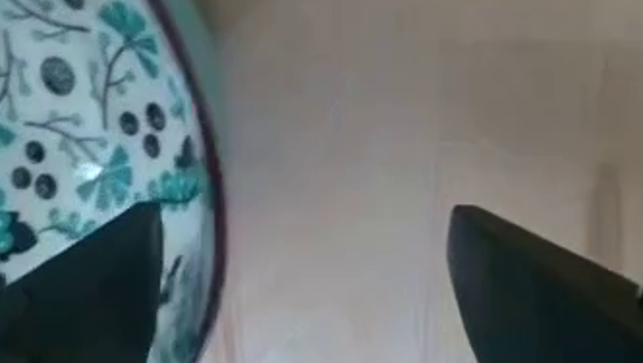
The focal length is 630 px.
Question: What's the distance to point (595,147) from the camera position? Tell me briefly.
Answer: Along the camera's viewing axis, point (595,147) is 4.2 in out.

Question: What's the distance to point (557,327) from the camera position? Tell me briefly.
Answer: Along the camera's viewing axis, point (557,327) is 3.2 in out.

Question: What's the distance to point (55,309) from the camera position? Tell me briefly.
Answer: Along the camera's viewing axis, point (55,309) is 2.5 in out.

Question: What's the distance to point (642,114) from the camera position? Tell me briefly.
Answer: Along the camera's viewing axis, point (642,114) is 4.1 in out.

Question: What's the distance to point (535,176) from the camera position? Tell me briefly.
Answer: Along the camera's viewing axis, point (535,176) is 4.4 in out.

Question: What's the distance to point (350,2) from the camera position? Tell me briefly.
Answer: Along the camera's viewing axis, point (350,2) is 4.2 in out.

